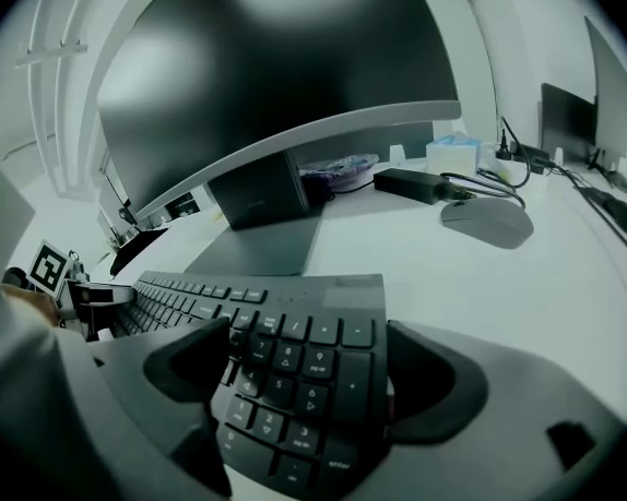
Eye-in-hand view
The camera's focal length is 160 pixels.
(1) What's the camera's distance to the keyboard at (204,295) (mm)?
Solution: That's 149 mm.
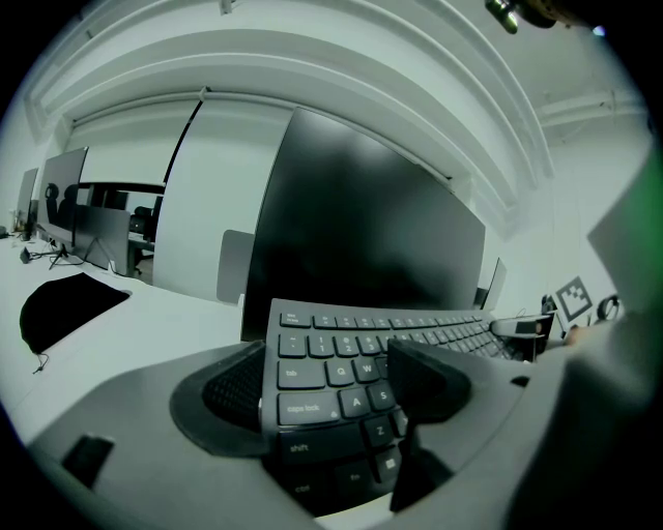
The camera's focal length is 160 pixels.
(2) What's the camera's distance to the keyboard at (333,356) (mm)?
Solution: That's 87 mm.
